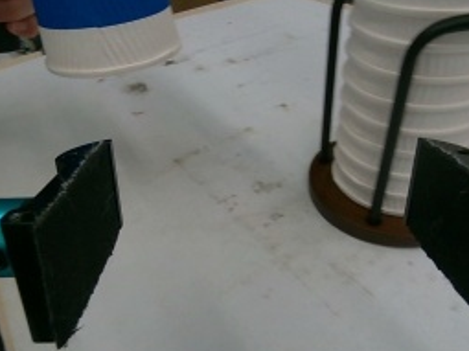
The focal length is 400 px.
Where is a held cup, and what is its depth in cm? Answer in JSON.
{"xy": [98, 15], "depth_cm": 18.7}
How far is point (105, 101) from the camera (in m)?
0.398
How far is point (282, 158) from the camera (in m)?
0.306
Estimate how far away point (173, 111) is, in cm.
37.5
